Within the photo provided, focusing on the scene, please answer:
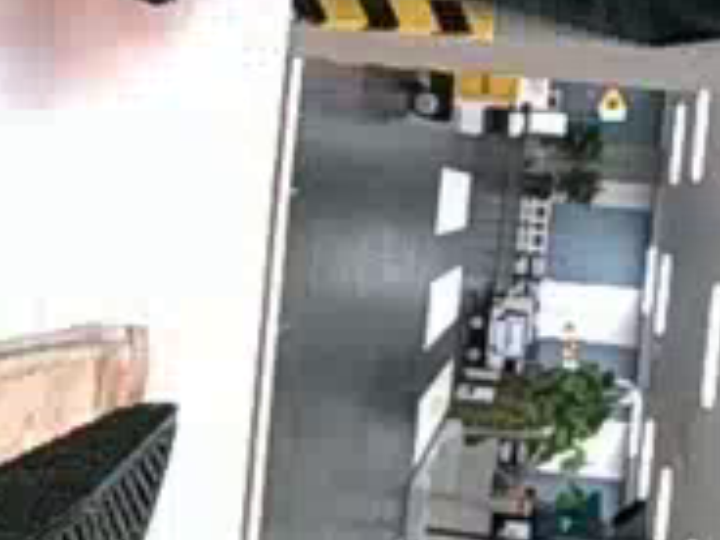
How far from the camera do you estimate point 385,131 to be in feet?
15.218

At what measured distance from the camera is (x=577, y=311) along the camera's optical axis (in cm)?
888.0

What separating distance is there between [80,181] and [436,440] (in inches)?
285.50

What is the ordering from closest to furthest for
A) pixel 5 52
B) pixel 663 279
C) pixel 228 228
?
pixel 5 52
pixel 228 228
pixel 663 279

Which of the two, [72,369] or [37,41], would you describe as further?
[72,369]

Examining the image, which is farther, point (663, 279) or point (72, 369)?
point (663, 279)

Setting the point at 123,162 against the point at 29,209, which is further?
the point at 123,162

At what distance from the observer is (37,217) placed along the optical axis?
390 mm

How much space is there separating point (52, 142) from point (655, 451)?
8.810 metres

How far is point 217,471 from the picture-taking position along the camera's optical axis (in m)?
0.619

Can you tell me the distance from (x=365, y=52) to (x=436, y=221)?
3.943 metres

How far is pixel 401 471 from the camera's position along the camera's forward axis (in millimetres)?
6135

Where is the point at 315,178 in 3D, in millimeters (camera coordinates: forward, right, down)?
(3561, -170, -383)

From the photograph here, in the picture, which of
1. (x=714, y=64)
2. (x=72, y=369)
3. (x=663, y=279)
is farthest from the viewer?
(x=663, y=279)

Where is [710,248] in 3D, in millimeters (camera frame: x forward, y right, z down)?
(7893, 3430, -196)

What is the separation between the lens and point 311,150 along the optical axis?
344.3 cm

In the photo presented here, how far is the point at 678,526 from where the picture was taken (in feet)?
27.034

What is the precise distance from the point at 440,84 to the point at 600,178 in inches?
166.81

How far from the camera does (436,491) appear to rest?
742.9 centimetres

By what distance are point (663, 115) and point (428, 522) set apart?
4.782 meters

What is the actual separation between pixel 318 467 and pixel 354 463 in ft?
2.368

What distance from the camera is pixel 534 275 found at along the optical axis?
9.104 metres

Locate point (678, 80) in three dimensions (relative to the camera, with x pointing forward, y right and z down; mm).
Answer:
(2464, 983, -584)
